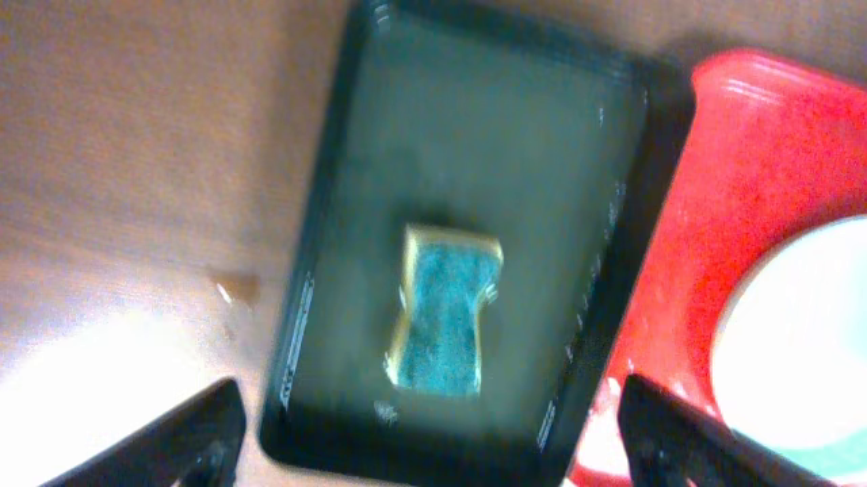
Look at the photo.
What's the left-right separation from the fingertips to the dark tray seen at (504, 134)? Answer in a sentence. The TCP must translate sideways to align with the dark tray seen at (504, 134), by 42 mm right.
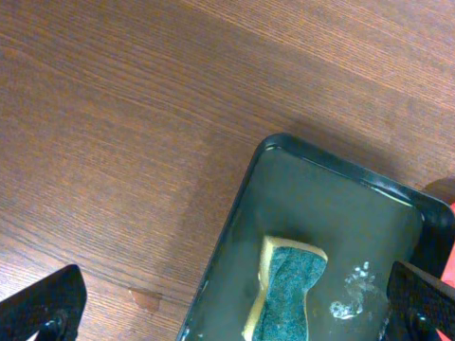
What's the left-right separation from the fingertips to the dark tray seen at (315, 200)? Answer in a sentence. The TCP must translate sideways to align with the dark tray seen at (315, 200), by 73 mm right.
